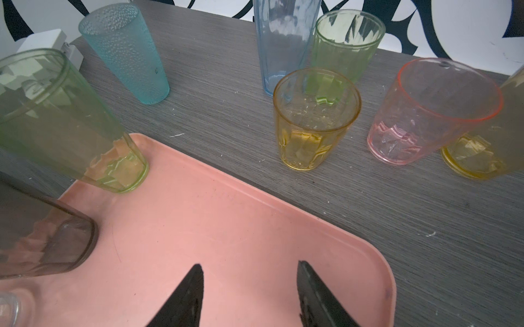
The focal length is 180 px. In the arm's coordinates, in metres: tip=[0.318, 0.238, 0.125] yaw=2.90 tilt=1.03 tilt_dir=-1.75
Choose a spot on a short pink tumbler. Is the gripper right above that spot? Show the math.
Short pink tumbler: pixel (453, 94)
Going straight down, the gripper lands at: (260, 278)
Gap right in the image ≈ 0.218 m
Gap up in the image ≈ 0.157 m
Image right, in the arm's axes = (cos(yaw), sin(yaw)) = (cos(2.90), sin(2.90)) = (-0.971, 0.239)
Image up, in the arm's axes = (-sin(yaw), cos(yaw)) = (-0.239, -0.971)
Move = gap right × image right + gap up × image up = 0.218 × (-0.971, 0.239) + 0.157 × (-0.239, -0.971) = (-0.249, -0.100) m
Goal = tip + move = (0.318, 0.238) + (-0.249, -0.100) = (0.069, 0.138) m
Length of the move = √((-0.249)² + (-0.100)²) = 0.268 m
Lined up (within 0.02 m)? 0.268 ≥ 0.02, so no
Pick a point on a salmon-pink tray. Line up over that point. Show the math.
Salmon-pink tray: pixel (193, 217)
Going straight down, the gripper lands at: (260, 278)
Gap right in the image ≈ -0.080 m
Gap up in the image ≈ 0.062 m
Image right, in the arm's axes = (cos(yaw), sin(yaw)) = (cos(2.90), sin(2.90)) = (-0.971, 0.239)
Image up, in the arm's axes = (-sin(yaw), cos(yaw)) = (-0.239, -0.971)
Move = gap right × image right + gap up × image up = -0.080 × (-0.971, 0.239) + 0.062 × (-0.239, -0.971) = (0.063, -0.079) m
Goal = tip + move = (0.318, 0.238) + (0.063, -0.079) = (0.381, 0.159) m
Length of the move = √(0.063² + (-0.079)²) = 0.101 m
Lined up before moving (within 0.02 m)? 0.101 ≥ 0.02, so no
